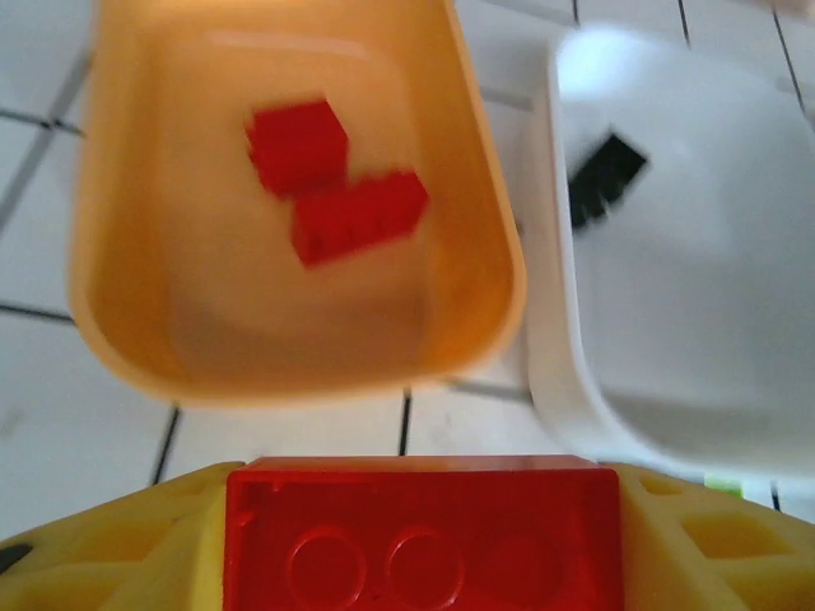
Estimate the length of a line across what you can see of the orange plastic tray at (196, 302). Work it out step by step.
Actual span ≈ 16.1 cm
Edge pixels: (78, 202), (507, 202)
Apparent span = 507 − 78 = 429 px
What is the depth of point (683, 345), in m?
0.281
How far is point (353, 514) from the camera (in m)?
0.067
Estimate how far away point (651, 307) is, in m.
0.287
